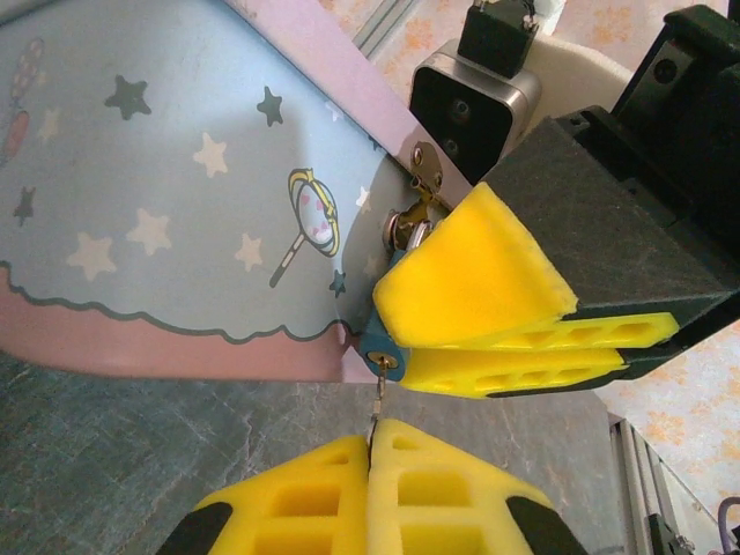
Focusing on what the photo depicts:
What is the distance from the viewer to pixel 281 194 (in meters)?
0.09

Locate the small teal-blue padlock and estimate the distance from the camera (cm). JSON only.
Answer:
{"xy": [372, 341], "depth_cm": 10.5}

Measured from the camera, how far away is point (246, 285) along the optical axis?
80mm

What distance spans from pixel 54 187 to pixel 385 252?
0.08 m

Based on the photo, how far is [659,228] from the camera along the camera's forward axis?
0.313ft

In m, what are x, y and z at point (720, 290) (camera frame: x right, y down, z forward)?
(0.071, 0.002, 0.090)

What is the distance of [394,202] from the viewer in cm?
12.1

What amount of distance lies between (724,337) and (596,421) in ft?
0.74

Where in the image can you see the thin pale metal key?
(377,402)

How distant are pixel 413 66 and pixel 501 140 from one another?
66.9 cm

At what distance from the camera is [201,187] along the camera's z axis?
0.07 m

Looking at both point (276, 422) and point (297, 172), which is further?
point (276, 422)

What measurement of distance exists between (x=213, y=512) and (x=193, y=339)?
0.03 m

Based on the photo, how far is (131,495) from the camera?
0.525ft

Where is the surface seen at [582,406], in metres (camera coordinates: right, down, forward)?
(0.281, 0.165, 0.583)

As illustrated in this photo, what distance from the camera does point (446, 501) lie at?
0.232 ft

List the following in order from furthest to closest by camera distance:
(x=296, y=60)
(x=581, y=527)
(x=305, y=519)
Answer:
(x=581, y=527)
(x=296, y=60)
(x=305, y=519)

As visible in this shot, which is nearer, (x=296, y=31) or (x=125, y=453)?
(x=296, y=31)

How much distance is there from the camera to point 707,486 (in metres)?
0.66
